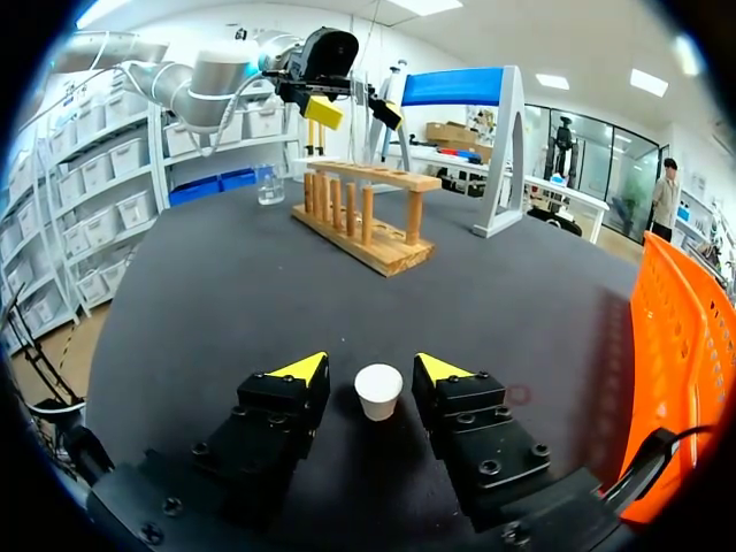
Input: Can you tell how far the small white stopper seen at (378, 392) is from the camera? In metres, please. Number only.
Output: 0.093
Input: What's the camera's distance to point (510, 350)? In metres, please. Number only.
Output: 0.139
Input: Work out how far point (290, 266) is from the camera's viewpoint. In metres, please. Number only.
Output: 0.238
